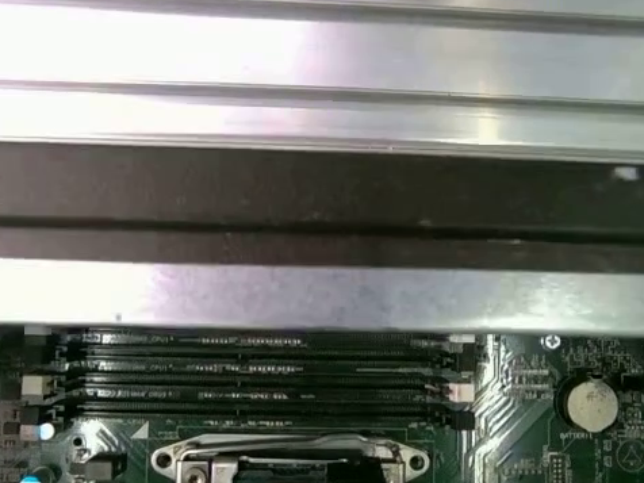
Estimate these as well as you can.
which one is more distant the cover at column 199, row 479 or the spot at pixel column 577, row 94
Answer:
the spot at pixel column 577, row 94
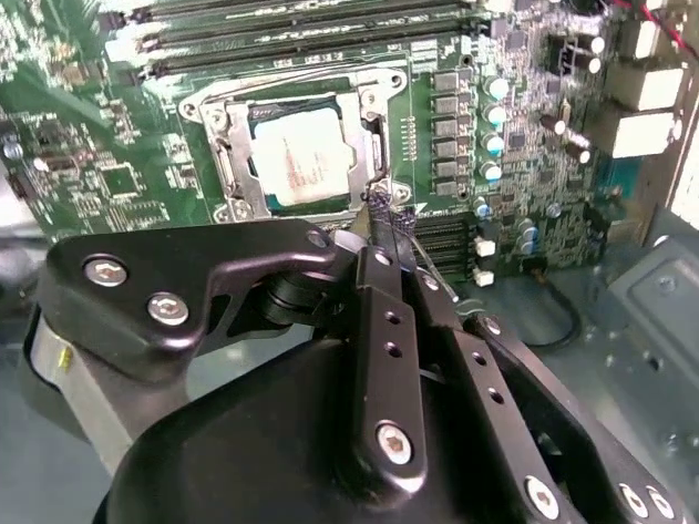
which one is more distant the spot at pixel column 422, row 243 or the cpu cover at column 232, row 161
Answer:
the spot at pixel column 422, row 243
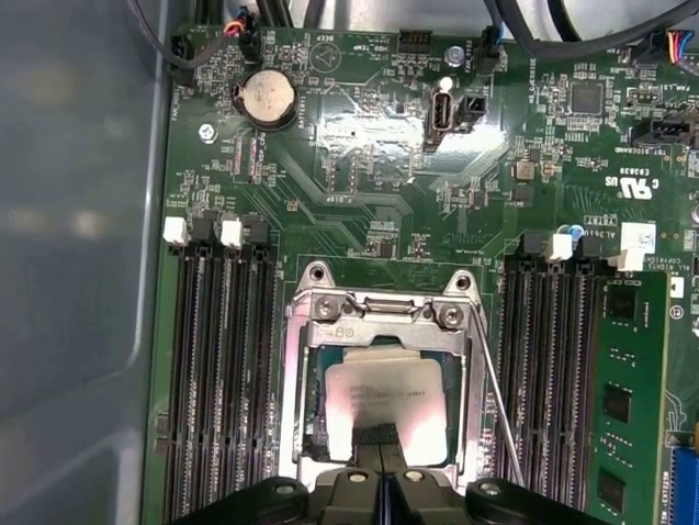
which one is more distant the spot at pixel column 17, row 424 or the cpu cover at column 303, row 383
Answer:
the cpu cover at column 303, row 383
